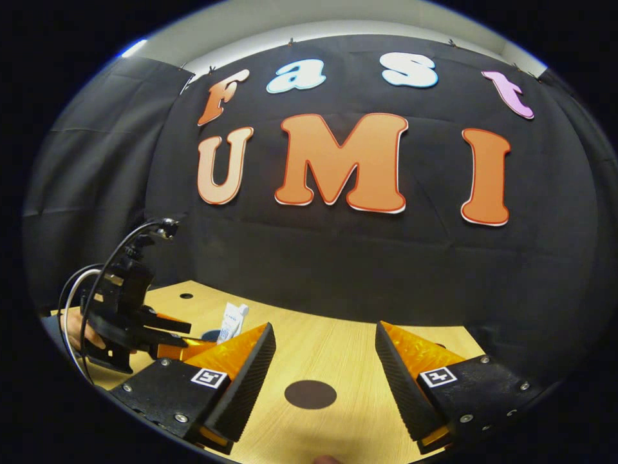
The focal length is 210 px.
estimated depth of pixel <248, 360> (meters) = 0.089
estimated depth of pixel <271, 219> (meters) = 0.582
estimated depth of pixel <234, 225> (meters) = 0.636
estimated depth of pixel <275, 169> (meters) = 0.556
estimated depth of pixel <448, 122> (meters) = 0.372
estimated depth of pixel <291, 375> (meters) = 0.295
